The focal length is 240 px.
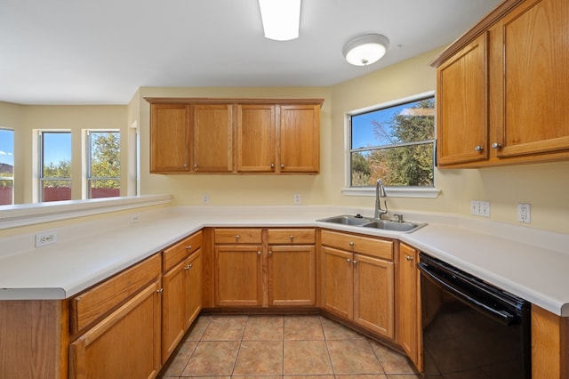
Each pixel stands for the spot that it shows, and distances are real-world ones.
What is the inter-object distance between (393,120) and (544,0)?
143 centimetres

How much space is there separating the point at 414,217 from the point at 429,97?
1.12 metres

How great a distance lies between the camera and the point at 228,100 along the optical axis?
254cm

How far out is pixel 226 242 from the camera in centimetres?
223

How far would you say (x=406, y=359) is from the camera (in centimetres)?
171

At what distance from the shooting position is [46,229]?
1381mm

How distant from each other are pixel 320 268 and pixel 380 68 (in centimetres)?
211

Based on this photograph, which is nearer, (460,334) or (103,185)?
(460,334)

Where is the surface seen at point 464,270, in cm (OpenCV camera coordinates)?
(83, 37, 109)

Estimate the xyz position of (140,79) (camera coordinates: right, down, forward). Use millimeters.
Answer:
(-1671, -1278, 2754)

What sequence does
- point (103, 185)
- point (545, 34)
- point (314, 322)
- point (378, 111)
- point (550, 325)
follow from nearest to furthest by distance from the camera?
point (550, 325), point (545, 34), point (314, 322), point (378, 111), point (103, 185)

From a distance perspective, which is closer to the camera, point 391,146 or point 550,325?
point 550,325

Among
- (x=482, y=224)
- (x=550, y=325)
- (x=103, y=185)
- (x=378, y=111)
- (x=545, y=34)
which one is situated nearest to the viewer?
(x=550, y=325)

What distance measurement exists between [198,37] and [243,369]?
2.58 metres

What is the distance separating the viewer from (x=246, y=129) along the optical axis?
2.57 m

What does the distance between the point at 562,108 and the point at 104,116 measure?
4890mm

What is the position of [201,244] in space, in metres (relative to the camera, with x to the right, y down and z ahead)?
(-0.76, 0.50, 2.16)

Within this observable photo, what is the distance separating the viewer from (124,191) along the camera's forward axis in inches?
144

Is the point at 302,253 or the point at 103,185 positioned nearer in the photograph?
the point at 302,253

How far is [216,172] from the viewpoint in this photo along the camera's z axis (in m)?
2.58

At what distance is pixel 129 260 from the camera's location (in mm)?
1162

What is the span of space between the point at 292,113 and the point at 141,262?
6.48 feet

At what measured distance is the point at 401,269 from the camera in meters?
1.69
